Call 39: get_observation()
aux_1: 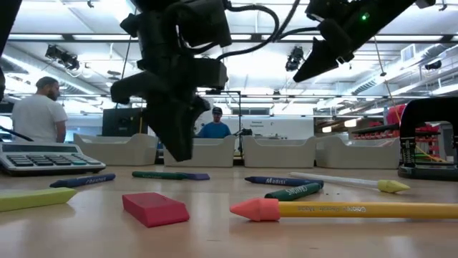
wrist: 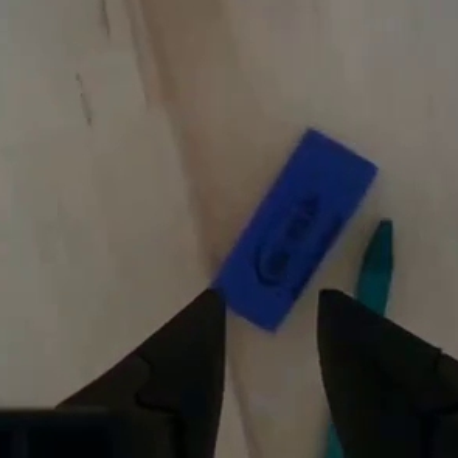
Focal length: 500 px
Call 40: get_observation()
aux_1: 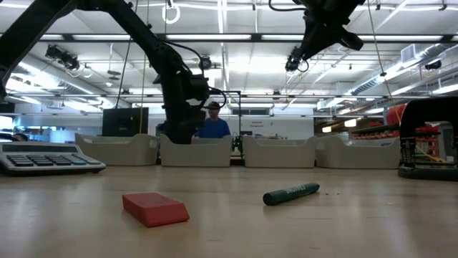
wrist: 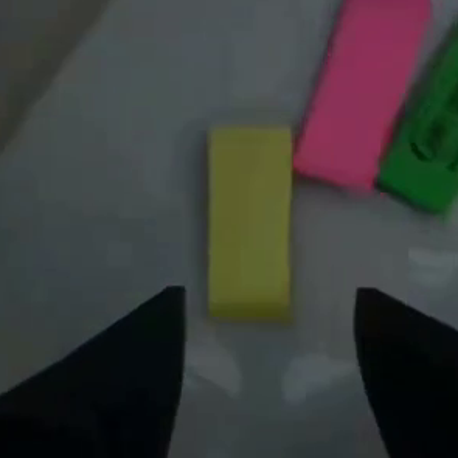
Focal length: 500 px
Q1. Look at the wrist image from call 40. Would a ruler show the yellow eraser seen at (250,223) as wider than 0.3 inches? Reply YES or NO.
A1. YES

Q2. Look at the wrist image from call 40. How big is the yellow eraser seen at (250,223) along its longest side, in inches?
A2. 1.9

